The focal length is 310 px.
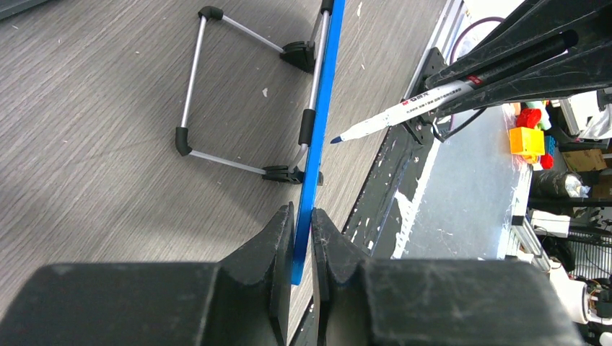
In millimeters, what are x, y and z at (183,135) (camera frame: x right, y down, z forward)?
(-112, -36, 287)

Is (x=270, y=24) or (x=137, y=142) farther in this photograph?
(x=270, y=24)

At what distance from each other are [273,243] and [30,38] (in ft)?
0.862

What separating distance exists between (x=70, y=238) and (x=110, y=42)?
16.3 cm

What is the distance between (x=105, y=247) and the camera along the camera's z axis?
24.8 cm

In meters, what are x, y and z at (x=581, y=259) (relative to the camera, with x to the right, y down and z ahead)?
(2.877, 0.878, 3.218)

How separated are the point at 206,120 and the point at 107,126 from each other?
0.086 metres

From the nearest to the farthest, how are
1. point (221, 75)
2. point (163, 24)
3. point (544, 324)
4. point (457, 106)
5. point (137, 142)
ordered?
point (544, 324)
point (457, 106)
point (137, 142)
point (163, 24)
point (221, 75)

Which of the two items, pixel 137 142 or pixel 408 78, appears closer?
pixel 137 142

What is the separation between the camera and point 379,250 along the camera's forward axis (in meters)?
0.456

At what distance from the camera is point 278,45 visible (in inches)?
14.55

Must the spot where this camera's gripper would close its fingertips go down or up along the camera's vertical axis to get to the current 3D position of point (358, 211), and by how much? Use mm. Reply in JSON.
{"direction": "down", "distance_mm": 33}

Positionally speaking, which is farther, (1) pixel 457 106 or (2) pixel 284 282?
(1) pixel 457 106

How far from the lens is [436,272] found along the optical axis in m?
0.033

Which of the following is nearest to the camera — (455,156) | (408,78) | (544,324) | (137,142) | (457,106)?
(544,324)

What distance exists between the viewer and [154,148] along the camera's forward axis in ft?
0.906

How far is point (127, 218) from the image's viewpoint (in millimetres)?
259

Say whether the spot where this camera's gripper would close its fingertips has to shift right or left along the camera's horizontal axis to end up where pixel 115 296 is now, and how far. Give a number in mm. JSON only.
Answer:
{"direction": "left", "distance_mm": 17}

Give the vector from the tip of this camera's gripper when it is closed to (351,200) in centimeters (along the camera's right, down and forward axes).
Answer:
(6.5, 1.7, 28.2)

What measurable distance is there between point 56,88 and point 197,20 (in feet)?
0.463

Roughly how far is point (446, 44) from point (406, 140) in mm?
270

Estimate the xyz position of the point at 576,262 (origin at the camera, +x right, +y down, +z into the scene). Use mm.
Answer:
(2848, 923, 3244)

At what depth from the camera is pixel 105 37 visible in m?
0.257

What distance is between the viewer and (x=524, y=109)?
2.874 feet

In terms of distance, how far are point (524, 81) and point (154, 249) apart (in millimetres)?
287

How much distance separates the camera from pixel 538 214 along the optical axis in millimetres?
3507

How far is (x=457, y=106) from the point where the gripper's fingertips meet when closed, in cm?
10.1
